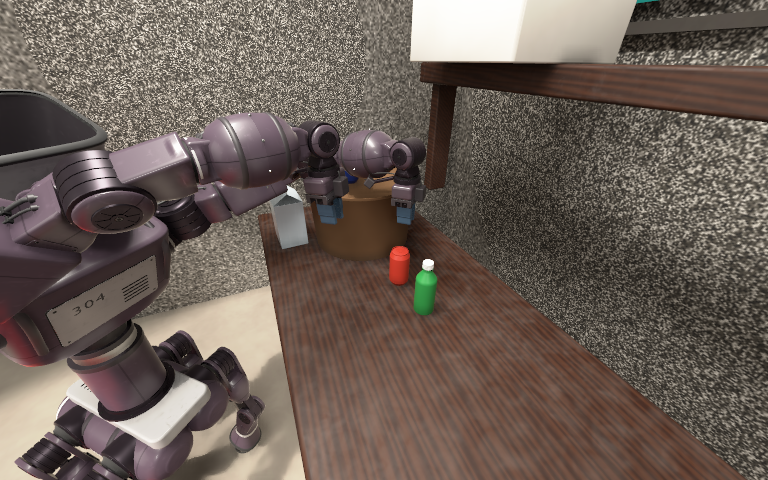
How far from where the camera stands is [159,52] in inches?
55.49

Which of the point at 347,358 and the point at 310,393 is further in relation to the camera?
the point at 347,358

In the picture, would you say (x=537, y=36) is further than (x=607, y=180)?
No

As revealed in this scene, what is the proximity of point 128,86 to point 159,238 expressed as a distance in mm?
1280

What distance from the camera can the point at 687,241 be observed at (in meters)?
1.172

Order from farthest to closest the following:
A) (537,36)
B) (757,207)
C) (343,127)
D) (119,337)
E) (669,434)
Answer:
(343,127), (757,207), (119,337), (537,36), (669,434)

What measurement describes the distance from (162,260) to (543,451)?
0.913 meters

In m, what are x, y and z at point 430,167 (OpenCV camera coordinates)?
(0.237, -0.369, 1.491)

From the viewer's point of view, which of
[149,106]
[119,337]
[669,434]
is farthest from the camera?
[149,106]

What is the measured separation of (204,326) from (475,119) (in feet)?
7.657

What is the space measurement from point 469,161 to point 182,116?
73.32 inches

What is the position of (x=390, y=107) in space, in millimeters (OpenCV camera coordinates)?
(44, -905, 2002)

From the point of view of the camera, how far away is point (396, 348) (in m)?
0.705

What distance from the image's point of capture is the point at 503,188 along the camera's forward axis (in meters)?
1.993

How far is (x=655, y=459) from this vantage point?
51.2 cm

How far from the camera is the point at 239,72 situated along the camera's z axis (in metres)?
1.572

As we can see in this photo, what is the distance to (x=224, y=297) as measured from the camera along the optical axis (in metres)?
2.162

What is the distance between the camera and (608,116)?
133.5 cm

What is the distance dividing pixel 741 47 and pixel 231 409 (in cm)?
247.9

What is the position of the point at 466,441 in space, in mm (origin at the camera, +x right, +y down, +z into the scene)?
(150, 367, 533)

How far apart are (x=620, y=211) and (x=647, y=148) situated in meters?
0.287

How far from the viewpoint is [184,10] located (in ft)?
4.517
